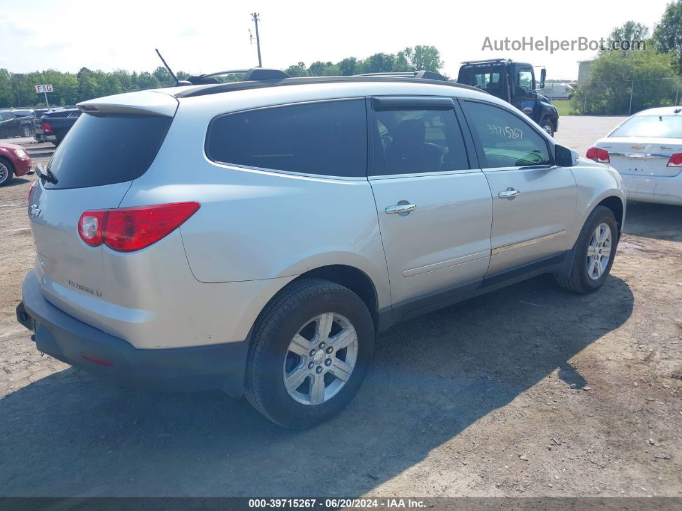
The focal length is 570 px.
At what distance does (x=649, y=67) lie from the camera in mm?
35844

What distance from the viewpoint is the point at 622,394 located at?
11.8ft

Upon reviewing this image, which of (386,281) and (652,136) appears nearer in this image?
(386,281)

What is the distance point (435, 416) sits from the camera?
339cm

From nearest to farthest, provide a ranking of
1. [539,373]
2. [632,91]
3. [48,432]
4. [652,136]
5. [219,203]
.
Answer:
[219,203], [48,432], [539,373], [652,136], [632,91]

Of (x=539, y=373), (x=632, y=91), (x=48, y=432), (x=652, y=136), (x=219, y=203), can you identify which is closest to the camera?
(x=219, y=203)

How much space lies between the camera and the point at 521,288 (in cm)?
548

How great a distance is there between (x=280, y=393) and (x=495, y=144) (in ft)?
8.23

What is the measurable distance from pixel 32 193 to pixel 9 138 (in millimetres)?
29549

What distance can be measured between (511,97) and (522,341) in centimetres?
1591

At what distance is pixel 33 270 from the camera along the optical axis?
361cm

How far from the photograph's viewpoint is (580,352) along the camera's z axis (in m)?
4.17

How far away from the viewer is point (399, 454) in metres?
3.05

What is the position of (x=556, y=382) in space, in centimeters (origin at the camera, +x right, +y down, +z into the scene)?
(141, 83, 375)

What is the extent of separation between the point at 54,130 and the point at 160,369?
20958 mm

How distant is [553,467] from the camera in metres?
2.94

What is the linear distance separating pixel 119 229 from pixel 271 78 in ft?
4.92

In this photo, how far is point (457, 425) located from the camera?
10.8 feet

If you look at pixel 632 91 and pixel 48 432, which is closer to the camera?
pixel 48 432

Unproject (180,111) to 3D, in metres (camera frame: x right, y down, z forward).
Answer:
(-0.81, -0.72, 2.87)

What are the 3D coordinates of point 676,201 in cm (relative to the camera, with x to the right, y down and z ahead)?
(427, -69, 729)

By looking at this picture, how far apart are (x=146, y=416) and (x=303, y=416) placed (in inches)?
39.0

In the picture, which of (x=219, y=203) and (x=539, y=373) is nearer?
(x=219, y=203)
